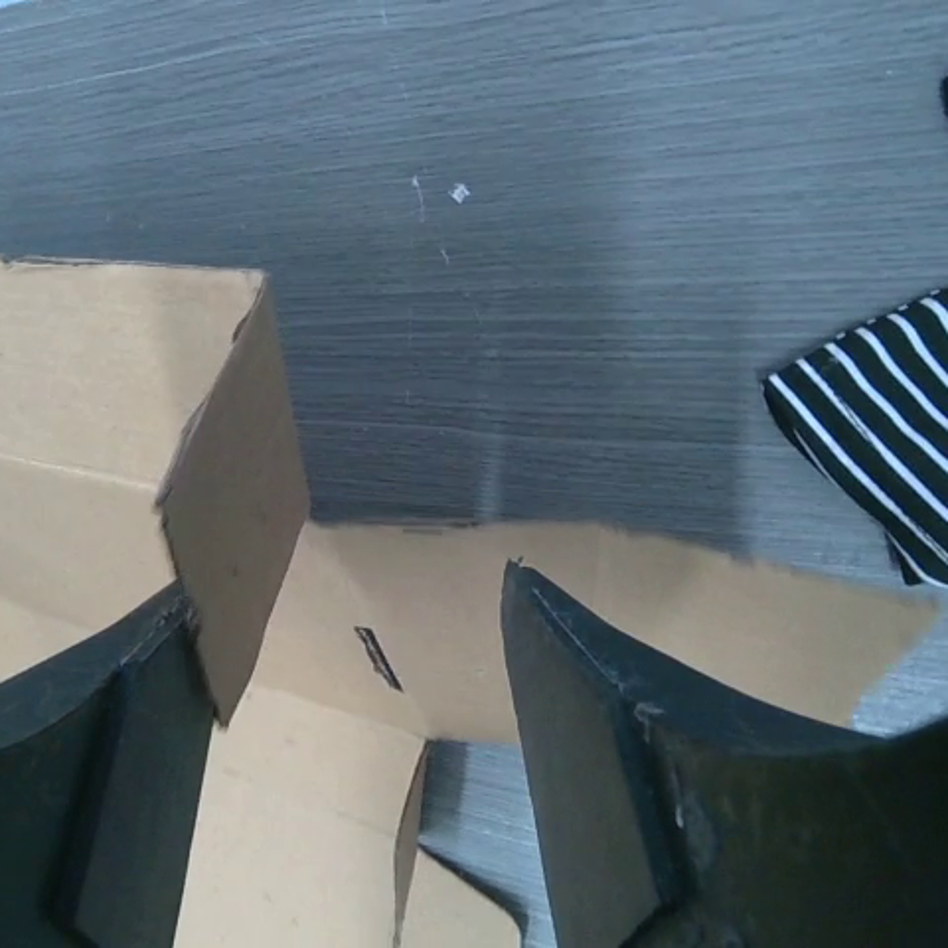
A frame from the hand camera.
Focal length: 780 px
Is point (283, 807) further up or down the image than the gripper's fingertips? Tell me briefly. In the image, point (283, 807) appears further down.
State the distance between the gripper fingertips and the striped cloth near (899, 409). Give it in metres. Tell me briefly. approx 0.201 metres
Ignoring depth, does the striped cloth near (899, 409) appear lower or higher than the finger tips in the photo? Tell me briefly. The striped cloth near (899, 409) is higher in the photo.
